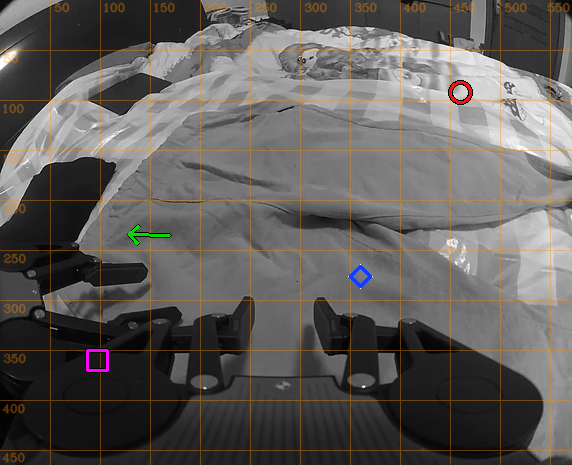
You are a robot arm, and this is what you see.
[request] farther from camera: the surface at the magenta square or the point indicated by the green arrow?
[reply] the point indicated by the green arrow
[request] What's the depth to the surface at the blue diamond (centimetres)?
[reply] about 20.8 centimeters
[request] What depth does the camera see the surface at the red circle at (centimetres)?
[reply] about 40.5 centimeters
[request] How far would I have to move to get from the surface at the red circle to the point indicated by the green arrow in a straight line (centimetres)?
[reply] about 64.4 centimeters
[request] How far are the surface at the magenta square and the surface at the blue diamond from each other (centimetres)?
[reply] about 19.2 centimeters
